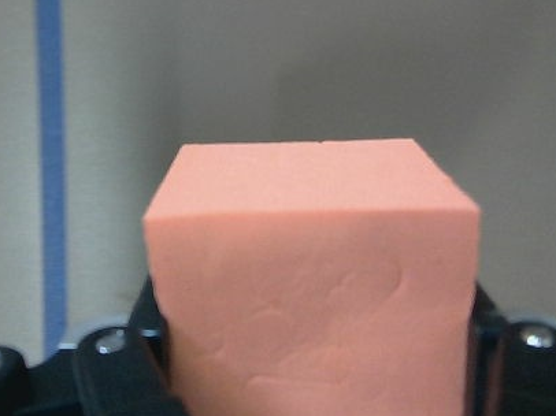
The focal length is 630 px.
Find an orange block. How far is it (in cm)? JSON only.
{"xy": [312, 263], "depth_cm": 11.9}
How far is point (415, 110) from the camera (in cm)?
23.4
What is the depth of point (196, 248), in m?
0.12
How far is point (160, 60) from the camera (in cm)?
23.6
